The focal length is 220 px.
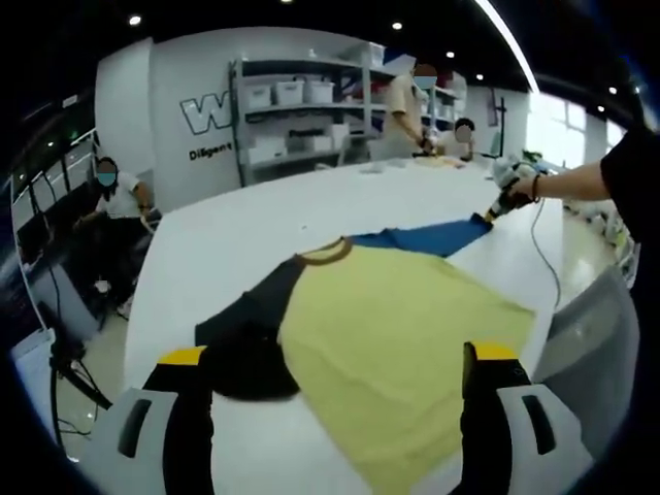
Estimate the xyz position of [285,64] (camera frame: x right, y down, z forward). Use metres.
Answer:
(-0.527, -1.948, 1.687)

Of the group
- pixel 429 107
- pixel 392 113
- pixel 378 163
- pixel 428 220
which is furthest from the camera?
pixel 429 107

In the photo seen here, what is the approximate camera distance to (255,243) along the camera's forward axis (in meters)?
0.515

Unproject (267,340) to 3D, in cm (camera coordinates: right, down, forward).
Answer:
(-9.2, 12.9, 27.3)

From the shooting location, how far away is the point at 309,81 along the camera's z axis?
1.809 m

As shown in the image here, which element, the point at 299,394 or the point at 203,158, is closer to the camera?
the point at 299,394

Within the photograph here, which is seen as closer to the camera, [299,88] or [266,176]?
[299,88]

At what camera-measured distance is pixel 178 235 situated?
1.946ft

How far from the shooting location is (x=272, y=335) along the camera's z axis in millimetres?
280

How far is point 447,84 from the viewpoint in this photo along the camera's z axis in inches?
128.17

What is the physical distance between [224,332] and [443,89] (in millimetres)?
4657

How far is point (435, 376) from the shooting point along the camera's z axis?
0.710 feet

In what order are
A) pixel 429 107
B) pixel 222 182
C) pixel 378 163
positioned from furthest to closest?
1. pixel 429 107
2. pixel 222 182
3. pixel 378 163

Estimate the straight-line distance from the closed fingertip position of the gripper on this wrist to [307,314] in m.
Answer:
0.207

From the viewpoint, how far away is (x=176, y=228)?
2.108 feet

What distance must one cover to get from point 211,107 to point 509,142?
5.216 m

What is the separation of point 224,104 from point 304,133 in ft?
3.792

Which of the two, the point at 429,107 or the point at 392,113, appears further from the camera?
the point at 429,107

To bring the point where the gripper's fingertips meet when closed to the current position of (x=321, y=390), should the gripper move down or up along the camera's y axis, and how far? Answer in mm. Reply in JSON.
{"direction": "down", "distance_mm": 116}

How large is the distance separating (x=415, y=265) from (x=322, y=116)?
2.943m

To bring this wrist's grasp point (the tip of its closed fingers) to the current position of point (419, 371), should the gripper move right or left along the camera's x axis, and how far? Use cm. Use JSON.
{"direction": "right", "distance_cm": 10.8}

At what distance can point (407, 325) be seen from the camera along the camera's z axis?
292 millimetres

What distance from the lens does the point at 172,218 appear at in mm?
747

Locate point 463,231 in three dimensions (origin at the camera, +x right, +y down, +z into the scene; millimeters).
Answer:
(351, -43, 523)

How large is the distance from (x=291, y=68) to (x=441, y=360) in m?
2.849

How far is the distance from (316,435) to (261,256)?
37.7 centimetres

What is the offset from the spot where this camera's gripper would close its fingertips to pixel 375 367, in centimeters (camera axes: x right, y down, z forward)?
(5.4, 9.9, 11.5)
